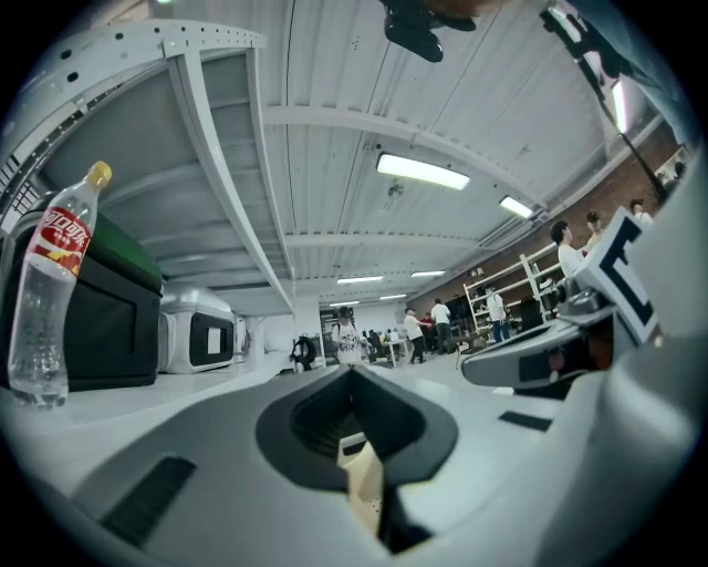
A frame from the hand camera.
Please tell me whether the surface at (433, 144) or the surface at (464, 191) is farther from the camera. surface at (464, 191)
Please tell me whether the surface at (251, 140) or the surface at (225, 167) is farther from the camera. surface at (251, 140)
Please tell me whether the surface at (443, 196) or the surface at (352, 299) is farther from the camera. surface at (352, 299)
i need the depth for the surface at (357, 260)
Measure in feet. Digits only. 13.0
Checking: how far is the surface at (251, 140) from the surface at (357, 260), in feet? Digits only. 11.6
